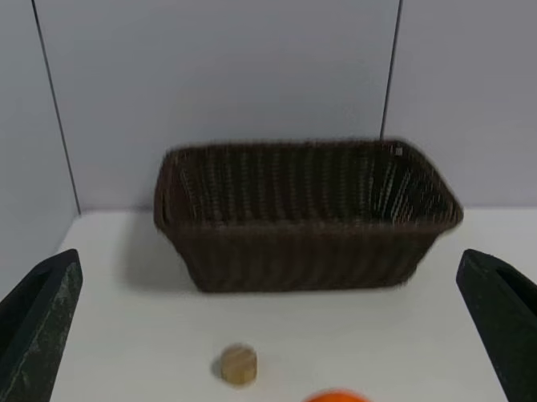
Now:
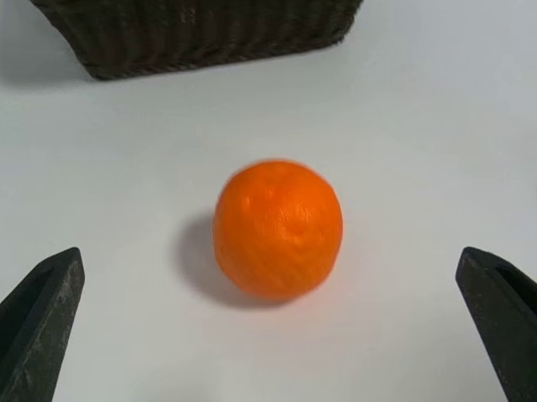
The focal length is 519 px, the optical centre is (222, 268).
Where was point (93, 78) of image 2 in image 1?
[200, 291]
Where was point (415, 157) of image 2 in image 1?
[465, 395]
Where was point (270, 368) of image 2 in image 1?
out of view
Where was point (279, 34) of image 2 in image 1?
[353, 276]
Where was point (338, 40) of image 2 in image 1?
[402, 282]
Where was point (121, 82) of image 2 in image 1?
[221, 297]
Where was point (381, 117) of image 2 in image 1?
[437, 354]
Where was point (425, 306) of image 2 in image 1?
out of view
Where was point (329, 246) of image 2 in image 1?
out of view
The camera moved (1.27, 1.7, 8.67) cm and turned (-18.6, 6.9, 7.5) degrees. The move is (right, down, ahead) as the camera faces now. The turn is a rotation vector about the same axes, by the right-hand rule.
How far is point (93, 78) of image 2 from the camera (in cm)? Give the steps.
Match in image 1: (200, 291)
Lens distortion: small
Corrected for the turn = (200, 291) rotated by (18.6, -6.9, -7.5) degrees = (126, 125)
Parallax in y = 125 - 78 = 47 px
Pixels from centre = 125 - 268 = -143 px
Depth = (focal length * move down - pixels from centre * move ahead) / parallax = (519 * 1.7 - (-143) * 8.67) / 47 = (882.3 - (-1239.81)) / 47 = 2122.11 / 47 = 45.2 cm
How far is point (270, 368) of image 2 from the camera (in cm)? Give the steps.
Match in image 1: out of view, so can't triangulate
Estimated depth: about 29.1 cm
